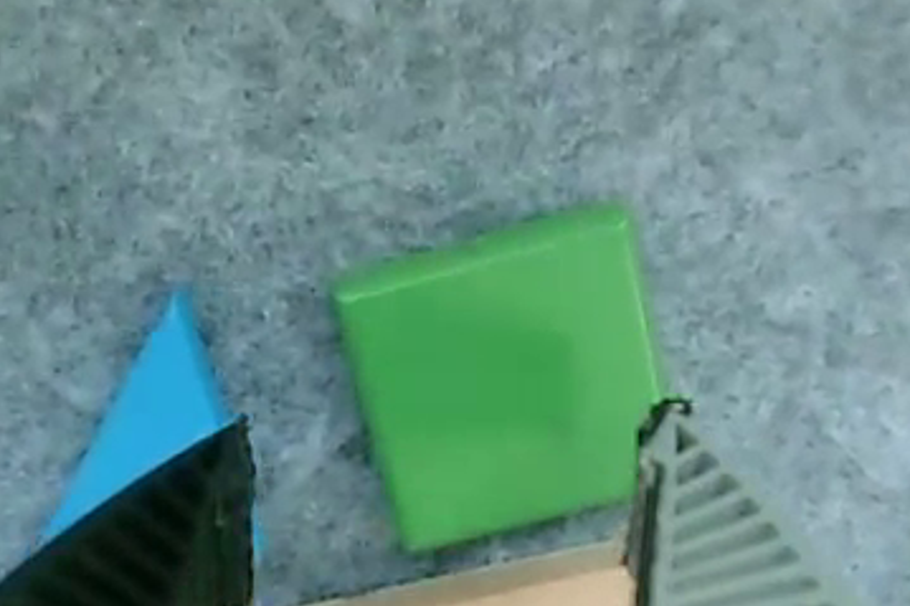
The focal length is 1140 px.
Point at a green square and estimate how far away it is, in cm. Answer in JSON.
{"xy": [495, 373], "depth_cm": 13.4}
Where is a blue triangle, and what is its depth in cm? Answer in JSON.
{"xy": [158, 422], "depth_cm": 13.7}
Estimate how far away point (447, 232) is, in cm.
14.1
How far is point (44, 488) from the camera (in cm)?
14.7
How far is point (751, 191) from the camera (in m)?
0.140
